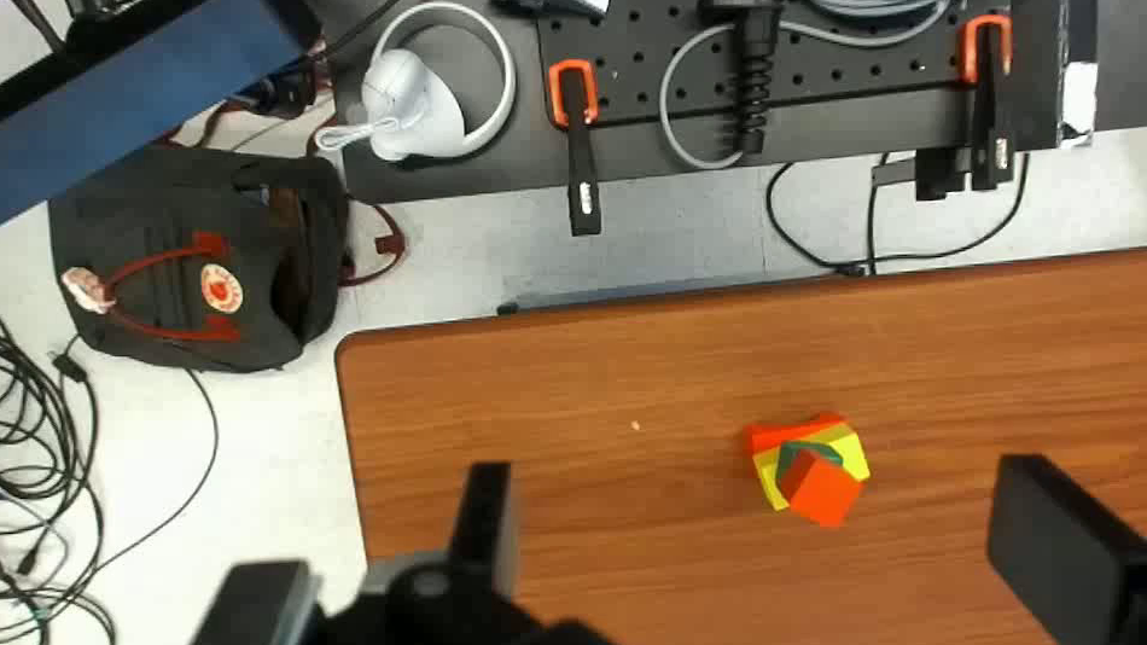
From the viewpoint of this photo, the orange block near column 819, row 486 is 20 inches away.
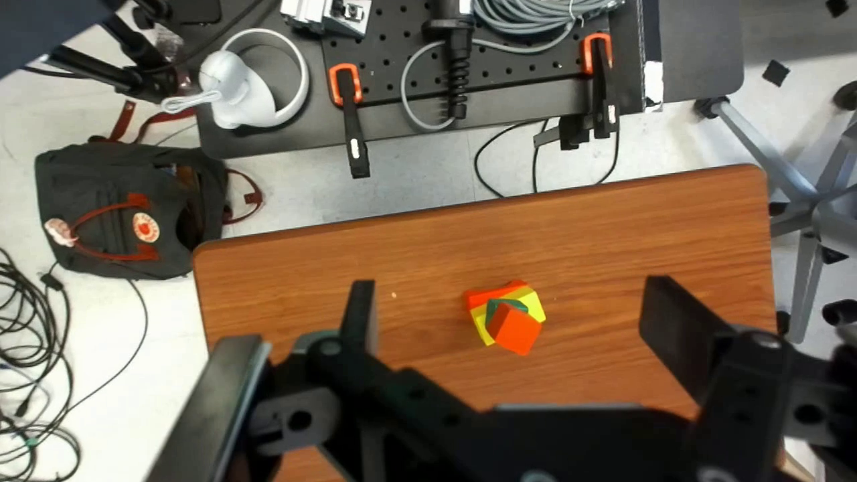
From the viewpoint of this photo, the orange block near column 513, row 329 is 17 inches away.
